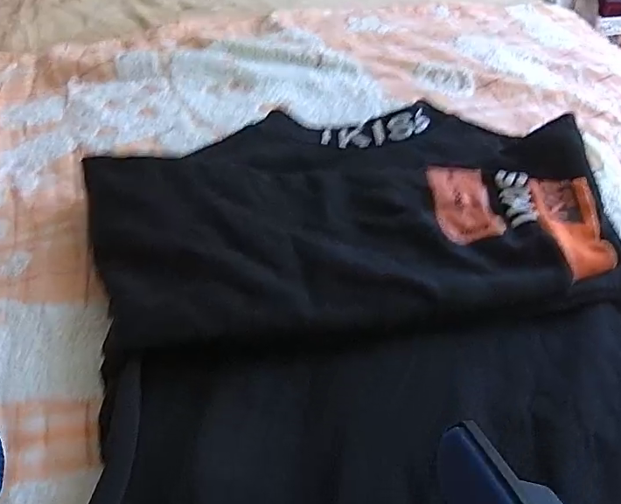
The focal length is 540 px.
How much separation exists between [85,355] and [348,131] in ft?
0.838

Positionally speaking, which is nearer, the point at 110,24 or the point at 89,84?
the point at 89,84

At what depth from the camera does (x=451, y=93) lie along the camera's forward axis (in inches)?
20.08

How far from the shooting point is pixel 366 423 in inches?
9.45

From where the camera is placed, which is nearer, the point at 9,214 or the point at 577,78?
the point at 9,214

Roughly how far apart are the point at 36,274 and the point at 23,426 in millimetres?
109

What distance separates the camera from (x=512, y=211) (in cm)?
34.0

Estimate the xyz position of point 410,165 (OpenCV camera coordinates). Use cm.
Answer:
(7.4, -6.3, 38.7)

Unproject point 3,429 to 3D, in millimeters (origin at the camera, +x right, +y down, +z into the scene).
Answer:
(-156, 92, 235)

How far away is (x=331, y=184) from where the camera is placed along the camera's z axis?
0.355 metres

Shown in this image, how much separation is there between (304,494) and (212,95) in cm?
37.4

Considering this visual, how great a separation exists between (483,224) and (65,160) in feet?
1.056

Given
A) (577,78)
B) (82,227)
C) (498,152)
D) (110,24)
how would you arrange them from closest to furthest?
(82,227)
(498,152)
(577,78)
(110,24)

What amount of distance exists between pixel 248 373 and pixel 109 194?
144mm

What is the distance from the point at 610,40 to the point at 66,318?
159.1cm

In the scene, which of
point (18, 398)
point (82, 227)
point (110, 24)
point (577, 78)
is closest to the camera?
point (18, 398)

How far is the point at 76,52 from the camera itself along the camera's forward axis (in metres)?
0.552

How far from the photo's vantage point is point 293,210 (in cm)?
32.9

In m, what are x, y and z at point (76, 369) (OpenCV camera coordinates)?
(-0.125, 0.063, 0.267)

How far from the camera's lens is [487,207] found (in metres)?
0.346

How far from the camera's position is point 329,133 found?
0.413 meters

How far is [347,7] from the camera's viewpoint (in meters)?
0.683

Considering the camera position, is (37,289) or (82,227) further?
(82,227)
